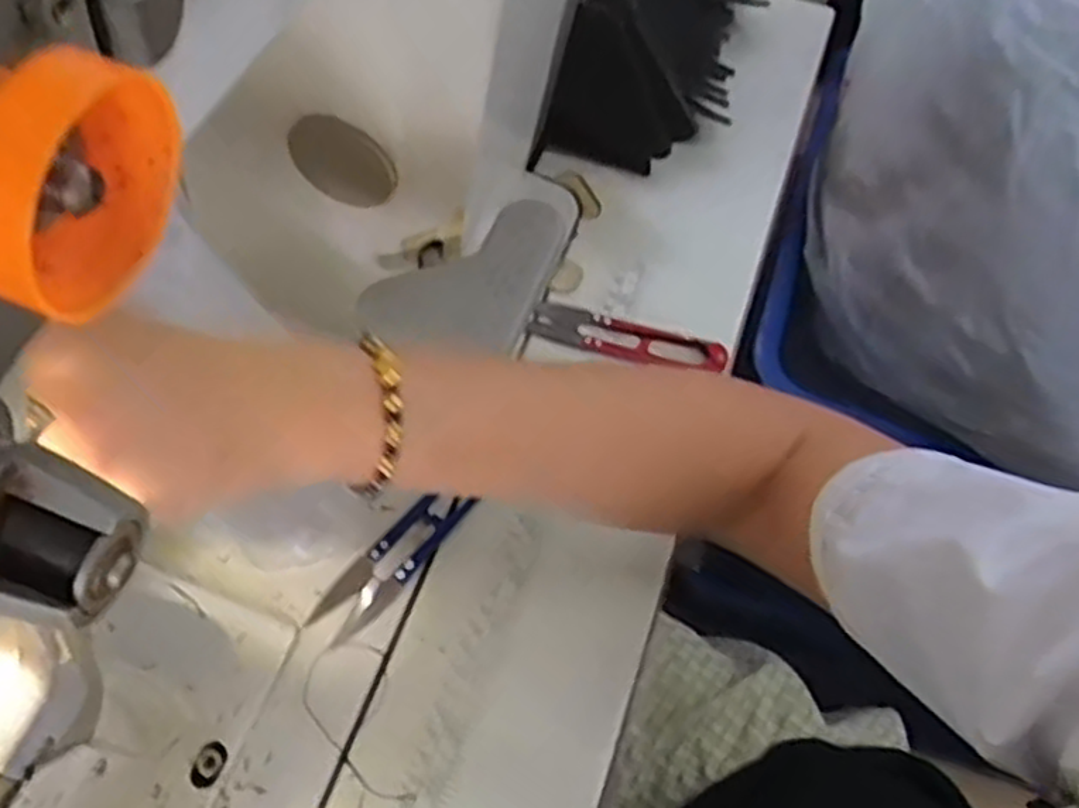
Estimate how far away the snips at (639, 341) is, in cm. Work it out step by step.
Edges: (531, 316), (725, 366)
True size ≈ 11.2 cm
Apparent size = √((725 - 531)² + (366 - 316)²) = 200 px
Focal length ≈ 910 px
Distance = focal length · true size / apparent size = 910 · 11.2 / 200 = 51.0 cm
